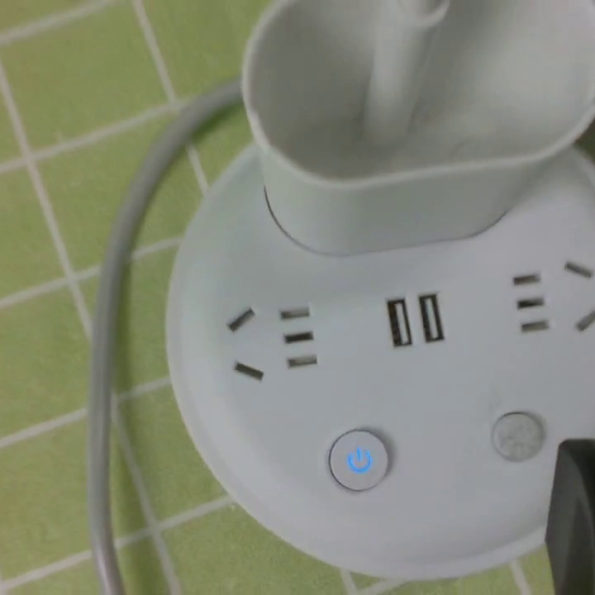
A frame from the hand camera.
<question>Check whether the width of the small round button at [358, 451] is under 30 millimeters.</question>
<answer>yes</answer>
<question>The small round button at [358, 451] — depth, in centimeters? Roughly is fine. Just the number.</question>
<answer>20</answer>
